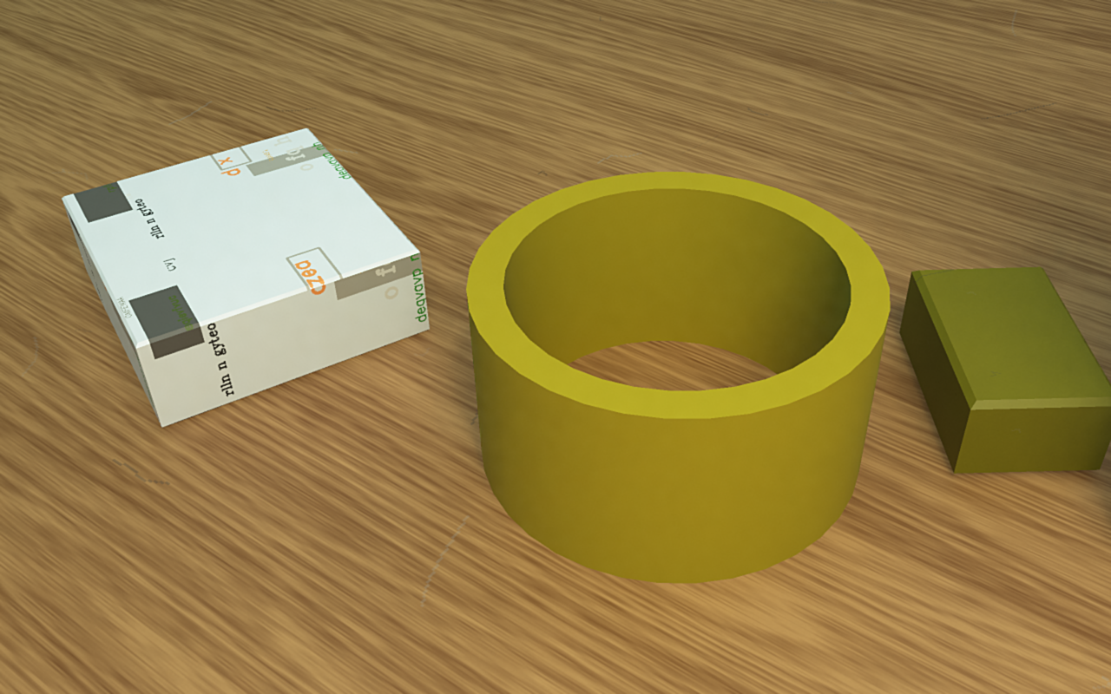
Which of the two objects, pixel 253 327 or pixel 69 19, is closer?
pixel 253 327

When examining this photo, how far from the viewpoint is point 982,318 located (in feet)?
0.923

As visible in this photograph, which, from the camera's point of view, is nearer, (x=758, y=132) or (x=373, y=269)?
(x=373, y=269)

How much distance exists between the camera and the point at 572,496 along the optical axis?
9.53 inches

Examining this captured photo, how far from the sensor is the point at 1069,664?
23.1cm

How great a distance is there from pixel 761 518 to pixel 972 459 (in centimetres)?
6.1

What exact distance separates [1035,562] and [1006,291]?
0.072 metres

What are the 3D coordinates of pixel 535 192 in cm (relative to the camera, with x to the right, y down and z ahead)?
(-0.6, -5.1, 37.7)

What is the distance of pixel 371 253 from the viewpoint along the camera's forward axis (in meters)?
0.303

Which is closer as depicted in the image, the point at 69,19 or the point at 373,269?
the point at 373,269

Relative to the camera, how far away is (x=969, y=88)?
426mm

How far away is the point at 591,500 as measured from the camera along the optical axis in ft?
0.786

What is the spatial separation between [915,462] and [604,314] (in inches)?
3.41

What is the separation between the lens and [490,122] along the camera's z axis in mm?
415

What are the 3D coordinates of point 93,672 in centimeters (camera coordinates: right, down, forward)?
(-9.4, 6.6, 23.6)

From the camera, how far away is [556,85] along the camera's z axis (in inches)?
17.20

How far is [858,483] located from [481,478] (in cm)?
8.9

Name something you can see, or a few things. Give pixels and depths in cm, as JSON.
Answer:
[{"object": "block", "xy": [1005, 371], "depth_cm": 26.6}, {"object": "box", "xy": [246, 271], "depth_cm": 29.8}]
